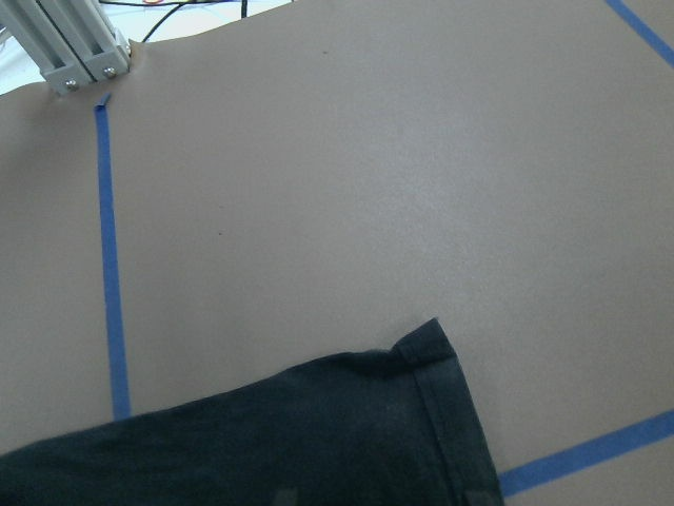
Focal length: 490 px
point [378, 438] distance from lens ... 234 mm
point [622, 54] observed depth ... 338 mm
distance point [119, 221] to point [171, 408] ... 142 mm
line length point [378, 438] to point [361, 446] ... 9 mm
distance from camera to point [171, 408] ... 256 mm
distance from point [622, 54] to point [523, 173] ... 127 mm
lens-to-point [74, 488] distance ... 237 mm
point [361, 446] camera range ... 233 mm
